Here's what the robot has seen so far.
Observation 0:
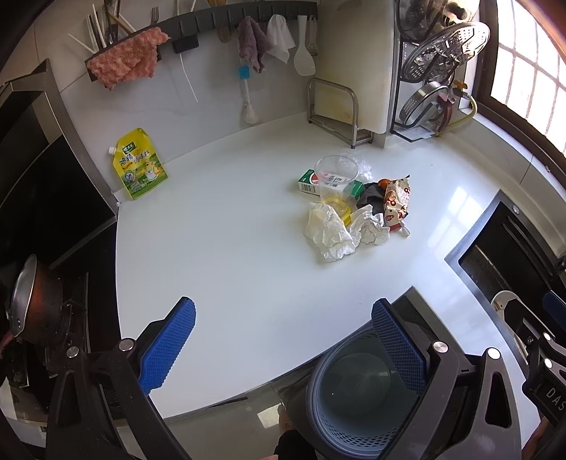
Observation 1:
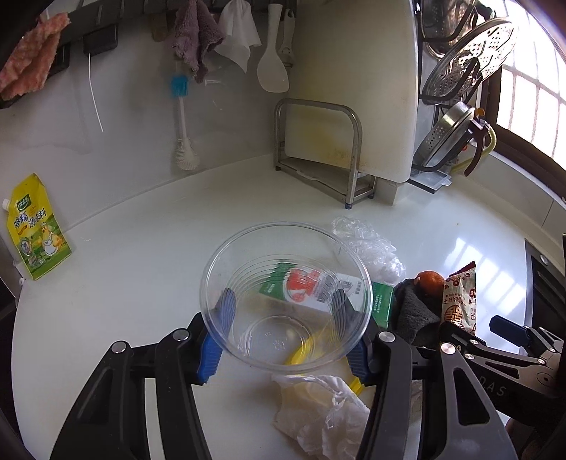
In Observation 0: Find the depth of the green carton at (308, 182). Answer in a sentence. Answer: I'd estimate 43.6 cm.
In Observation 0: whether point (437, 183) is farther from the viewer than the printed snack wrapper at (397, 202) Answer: Yep
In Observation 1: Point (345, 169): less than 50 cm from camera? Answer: Yep
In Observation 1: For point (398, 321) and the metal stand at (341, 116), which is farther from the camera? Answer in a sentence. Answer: I'd go with the metal stand at (341, 116).
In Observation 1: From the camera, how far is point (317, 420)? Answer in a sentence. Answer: It's about 10.7 cm away.
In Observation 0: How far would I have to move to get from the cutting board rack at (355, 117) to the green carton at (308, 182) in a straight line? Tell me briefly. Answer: Roughly 23.4 cm in a straight line.
